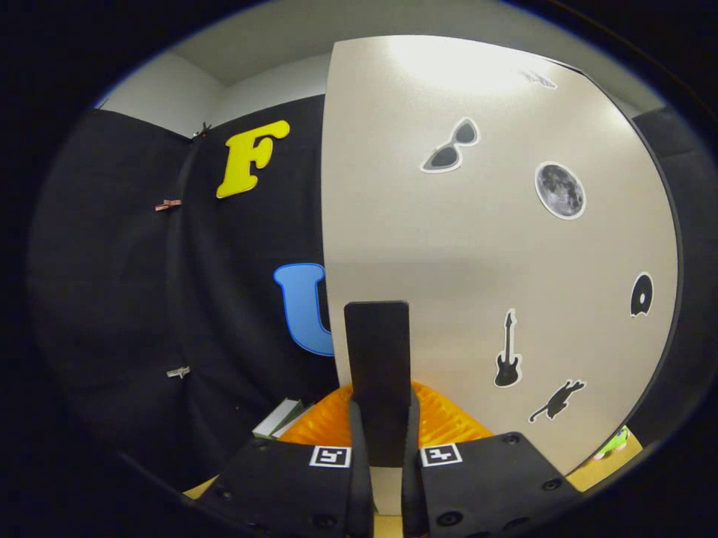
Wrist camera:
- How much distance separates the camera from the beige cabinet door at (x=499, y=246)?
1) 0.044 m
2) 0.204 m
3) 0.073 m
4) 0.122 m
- 4
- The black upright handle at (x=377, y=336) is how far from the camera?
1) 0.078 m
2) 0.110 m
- 2
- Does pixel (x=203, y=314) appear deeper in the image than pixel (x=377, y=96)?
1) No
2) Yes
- 2
